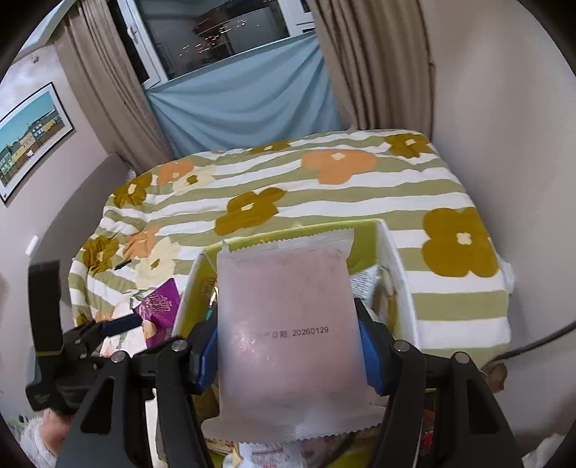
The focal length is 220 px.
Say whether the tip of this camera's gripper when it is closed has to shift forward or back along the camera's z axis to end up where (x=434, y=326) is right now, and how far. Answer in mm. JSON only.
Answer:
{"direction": "forward", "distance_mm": 280}

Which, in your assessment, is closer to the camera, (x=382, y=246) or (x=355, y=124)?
(x=382, y=246)

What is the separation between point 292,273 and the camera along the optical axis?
9.7 centimetres

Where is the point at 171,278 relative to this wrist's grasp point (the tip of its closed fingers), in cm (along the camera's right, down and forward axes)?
(-24.5, 3.1, 28.1)

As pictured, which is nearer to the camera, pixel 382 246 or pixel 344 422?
pixel 344 422

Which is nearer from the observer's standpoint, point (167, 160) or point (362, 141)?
point (362, 141)

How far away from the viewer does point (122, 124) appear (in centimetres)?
100.5

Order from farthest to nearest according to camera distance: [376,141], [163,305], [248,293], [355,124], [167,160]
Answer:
1. [167,160]
2. [355,124]
3. [376,141]
4. [163,305]
5. [248,293]

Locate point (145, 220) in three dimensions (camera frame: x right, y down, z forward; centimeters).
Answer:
(-80.6, -14.6, 104.8)

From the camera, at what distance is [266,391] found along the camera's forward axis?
0.244ft

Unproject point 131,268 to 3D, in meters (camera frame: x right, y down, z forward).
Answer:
(-0.729, 0.103, 0.834)

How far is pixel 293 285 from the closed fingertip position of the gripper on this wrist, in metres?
0.041

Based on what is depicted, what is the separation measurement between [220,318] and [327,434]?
6.8cm

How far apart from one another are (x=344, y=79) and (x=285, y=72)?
37.8 centimetres

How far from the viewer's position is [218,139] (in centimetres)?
138.4

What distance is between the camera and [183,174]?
1.132 metres

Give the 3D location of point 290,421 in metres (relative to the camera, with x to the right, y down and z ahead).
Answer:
(0.001, 0.072, 0.070)

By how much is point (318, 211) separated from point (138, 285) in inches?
30.85

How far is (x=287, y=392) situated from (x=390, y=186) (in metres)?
0.767

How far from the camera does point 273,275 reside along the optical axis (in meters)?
0.096

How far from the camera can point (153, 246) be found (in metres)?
0.888

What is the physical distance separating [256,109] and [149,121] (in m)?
0.750

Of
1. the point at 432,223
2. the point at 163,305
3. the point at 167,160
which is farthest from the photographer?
the point at 167,160

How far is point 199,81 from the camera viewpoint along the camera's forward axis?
1.037m

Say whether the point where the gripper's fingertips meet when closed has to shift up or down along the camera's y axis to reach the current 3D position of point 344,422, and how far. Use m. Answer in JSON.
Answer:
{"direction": "down", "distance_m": 0.035}

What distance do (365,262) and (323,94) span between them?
1235 mm

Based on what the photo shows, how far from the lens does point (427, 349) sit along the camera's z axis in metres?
0.392
